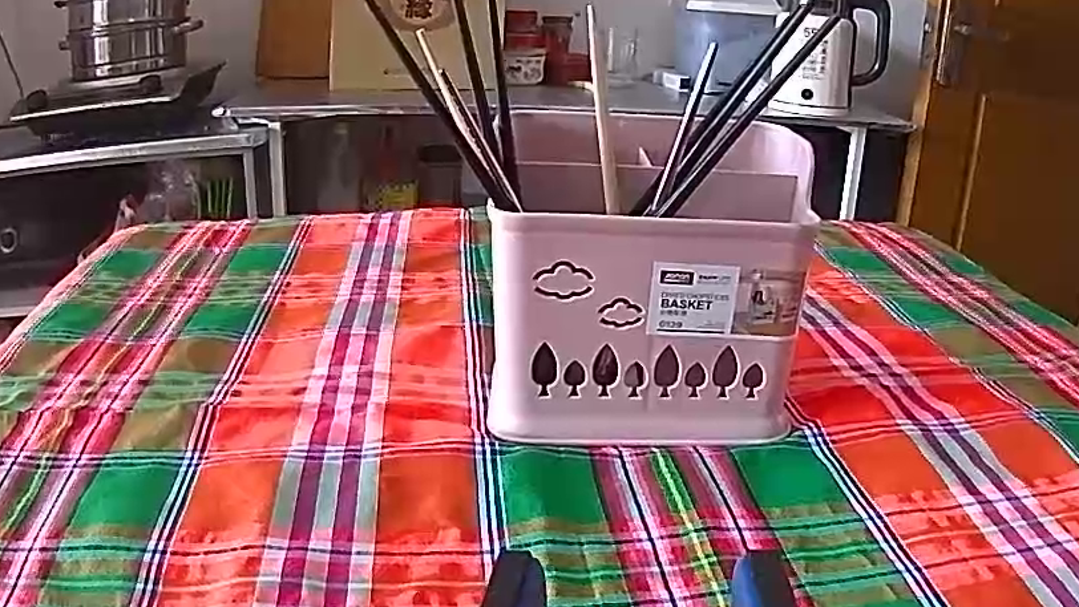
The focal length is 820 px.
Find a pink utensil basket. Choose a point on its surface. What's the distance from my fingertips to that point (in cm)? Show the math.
Where the fingertips would meet: at (644, 575), depth ≈ 13.1 cm
Pink utensil basket: at (629, 328), depth ≈ 36.7 cm
Forward = object depth − fingertip depth = 36.7 − 13.1 = 23.6 cm
Right of the fingertips ≈ -0.7 cm
Down from the fingertips ≈ -5.0 cm
Total distance = √(forward² + right² + down²) = √(23.6² + (-0.7)² + (-5.0)²) = 24.1 cm
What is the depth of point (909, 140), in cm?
148.0
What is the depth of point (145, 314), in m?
0.469
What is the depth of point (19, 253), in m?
1.165
